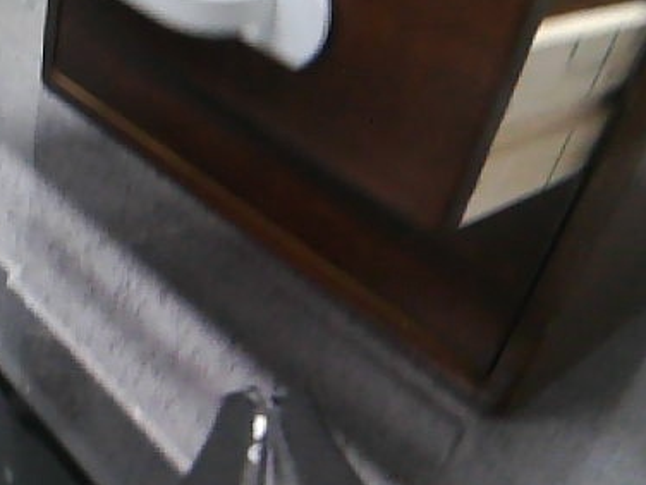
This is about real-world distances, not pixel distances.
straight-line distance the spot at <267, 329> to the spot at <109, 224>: 0.10 metres
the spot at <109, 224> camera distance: 0.41 metres
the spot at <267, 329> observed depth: 0.37 metres
